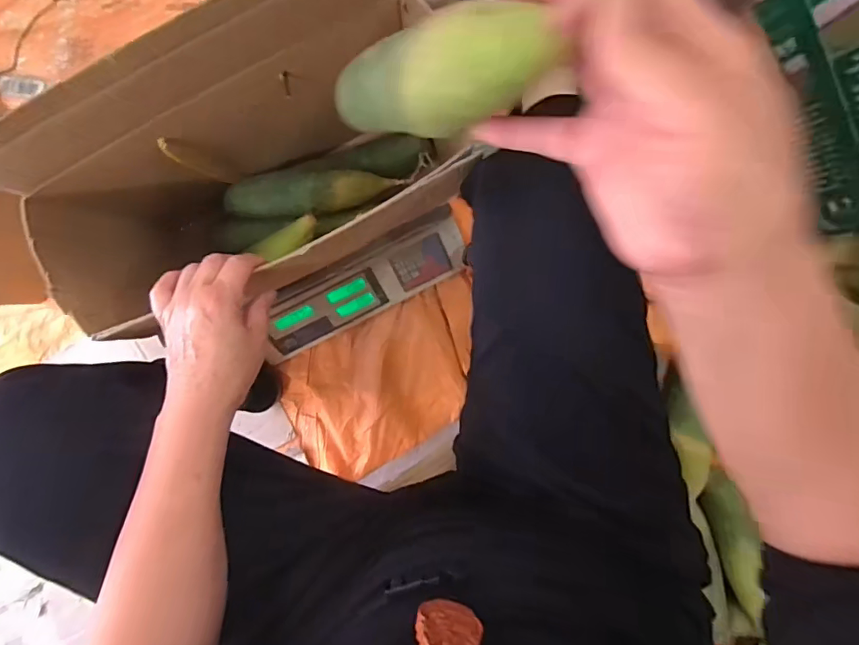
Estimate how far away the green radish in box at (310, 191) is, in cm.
59.7
